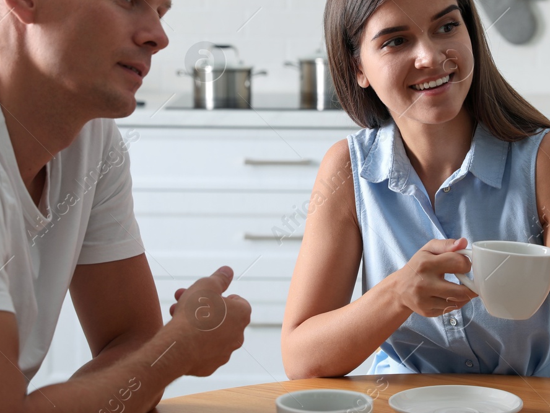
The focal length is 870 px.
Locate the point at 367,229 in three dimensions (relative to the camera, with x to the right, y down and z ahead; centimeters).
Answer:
(15, 4, 144)

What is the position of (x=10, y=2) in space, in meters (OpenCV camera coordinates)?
(-0.33, -0.26, 1.11)

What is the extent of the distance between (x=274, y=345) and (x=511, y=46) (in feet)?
4.75

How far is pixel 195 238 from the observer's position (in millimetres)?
2729

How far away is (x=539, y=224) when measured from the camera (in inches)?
54.9

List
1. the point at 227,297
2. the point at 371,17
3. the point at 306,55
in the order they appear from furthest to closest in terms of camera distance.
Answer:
1. the point at 306,55
2. the point at 371,17
3. the point at 227,297

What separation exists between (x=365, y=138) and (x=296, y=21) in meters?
1.85

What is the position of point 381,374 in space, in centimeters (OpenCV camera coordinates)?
(16, 25, 129)

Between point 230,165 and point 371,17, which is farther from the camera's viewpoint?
point 230,165

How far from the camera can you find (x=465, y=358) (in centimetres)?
138

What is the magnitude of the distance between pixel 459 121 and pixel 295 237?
1.24 m

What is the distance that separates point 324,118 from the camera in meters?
2.61

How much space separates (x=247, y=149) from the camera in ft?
8.76

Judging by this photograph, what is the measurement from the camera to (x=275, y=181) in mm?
2672

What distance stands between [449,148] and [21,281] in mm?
752

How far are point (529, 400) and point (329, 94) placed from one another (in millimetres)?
1836

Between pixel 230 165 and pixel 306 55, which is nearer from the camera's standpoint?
pixel 230 165

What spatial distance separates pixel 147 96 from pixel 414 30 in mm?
1896

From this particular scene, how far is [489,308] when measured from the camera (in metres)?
0.97

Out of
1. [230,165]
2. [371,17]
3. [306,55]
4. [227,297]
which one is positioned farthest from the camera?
[306,55]

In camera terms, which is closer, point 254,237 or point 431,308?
point 431,308

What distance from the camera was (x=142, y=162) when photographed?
8.85ft

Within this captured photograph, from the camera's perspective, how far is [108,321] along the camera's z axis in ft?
4.14
